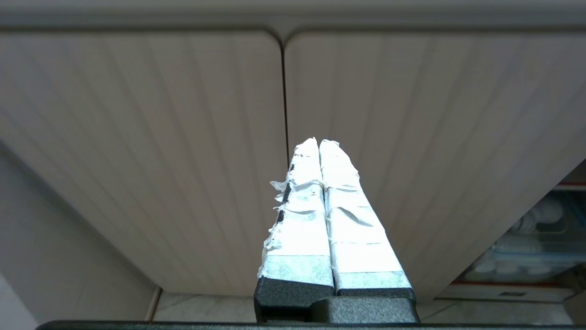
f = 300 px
Estimate how far from the lens the closed ribbed cabinet doors @ (412, 138) is. I need it in cm. Answer in a sentence.
Answer:
The estimated depth of the closed ribbed cabinet doors @ (412, 138) from the camera is 39.8 cm.
Which one is more distant from the lens: the point at (132, 164) or the point at (409, 222)? Answer in a sentence.
Answer:
In terms of distance to the camera, between the point at (132, 164) and the point at (409, 222) the larger belongs to the point at (409, 222).
Depth to the point at (456, 157), please. I need it in cm. Answer in a sentence.
Answer:
Relative to the camera, the point at (456, 157) sits at a depth of 42.3 cm.
How far is the closed ribbed cabinet doors @ (412, 138) located from the point at (409, 222) (cm)? Answer in a sentence.
Answer:
The straight-line distance between the closed ribbed cabinet doors @ (412, 138) and the point at (409, 222) is 22.3 cm.
